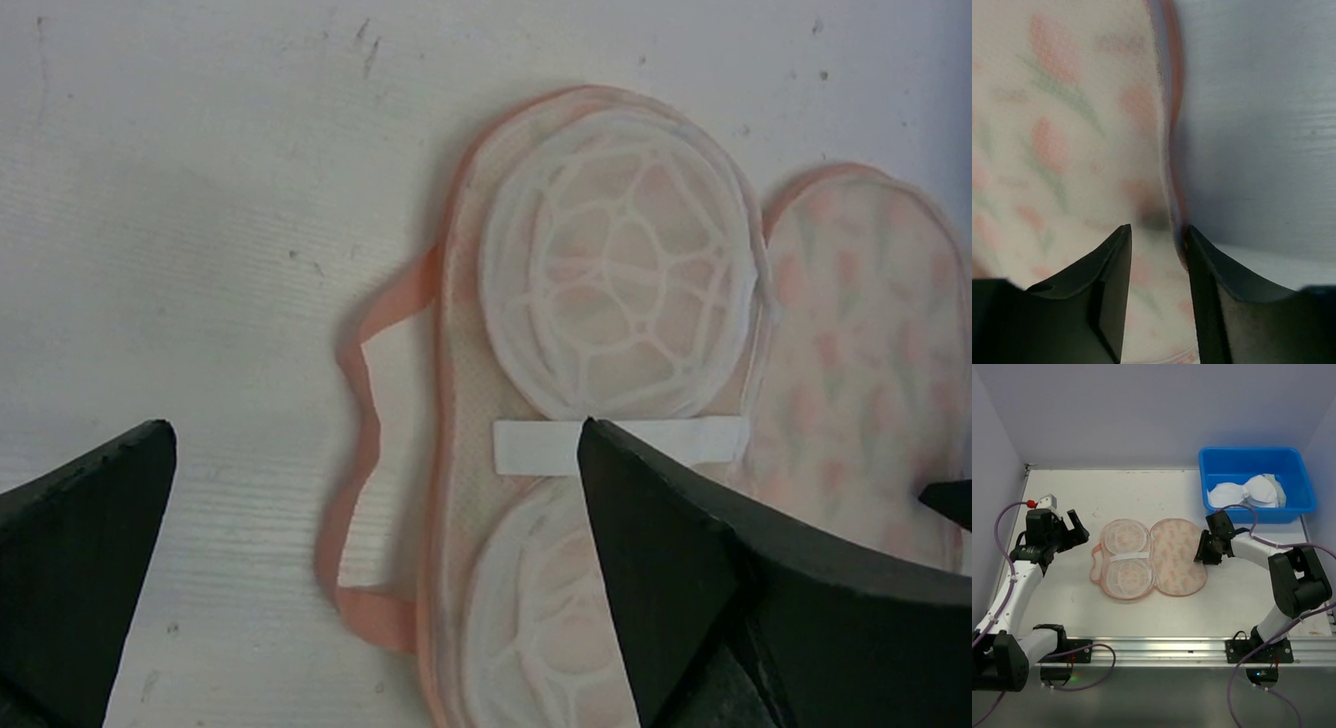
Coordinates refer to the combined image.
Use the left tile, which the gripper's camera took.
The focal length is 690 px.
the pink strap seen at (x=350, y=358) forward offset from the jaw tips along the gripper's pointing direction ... 9.9 centimeters
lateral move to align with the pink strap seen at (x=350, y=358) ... Left by 2.2 centimeters
